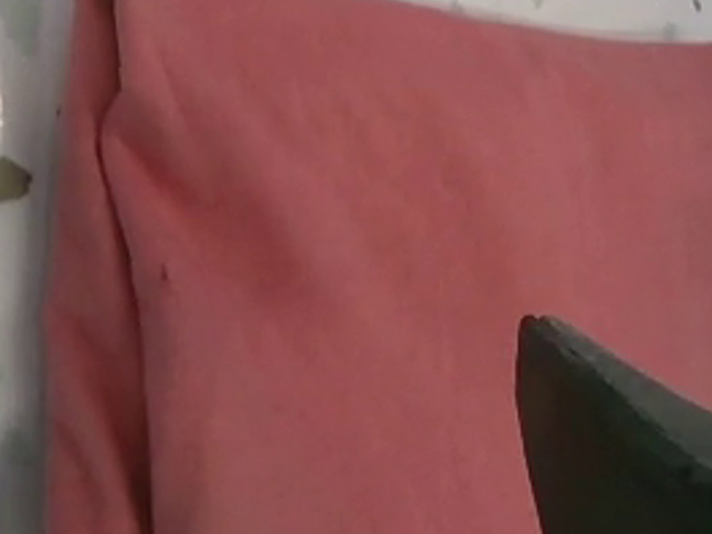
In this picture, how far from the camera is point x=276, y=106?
9.5 inches
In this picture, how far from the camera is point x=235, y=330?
9.1 inches
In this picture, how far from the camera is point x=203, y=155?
9.0 inches
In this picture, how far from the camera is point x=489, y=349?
11.0 inches
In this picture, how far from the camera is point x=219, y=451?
8.8 inches
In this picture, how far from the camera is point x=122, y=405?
9.0 inches
